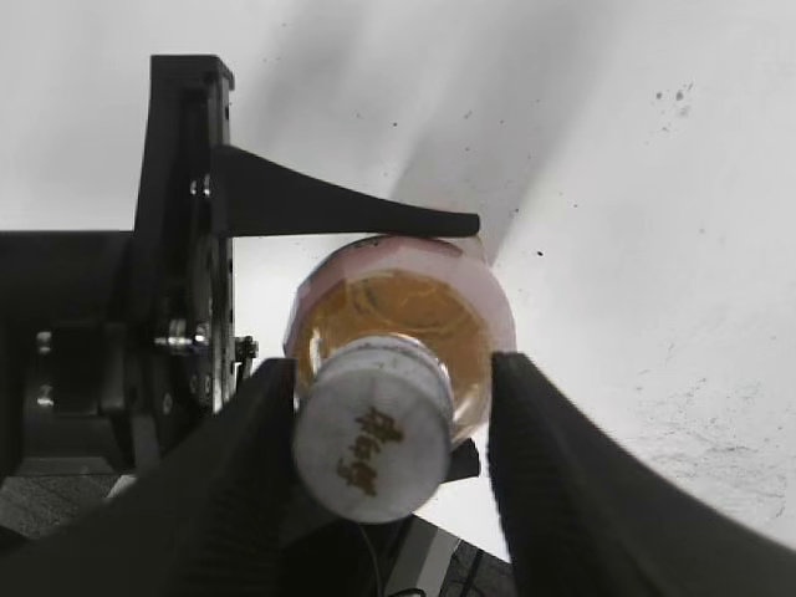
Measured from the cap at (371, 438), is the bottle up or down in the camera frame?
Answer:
Up.
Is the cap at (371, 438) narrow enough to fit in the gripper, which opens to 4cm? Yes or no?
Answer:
Yes.
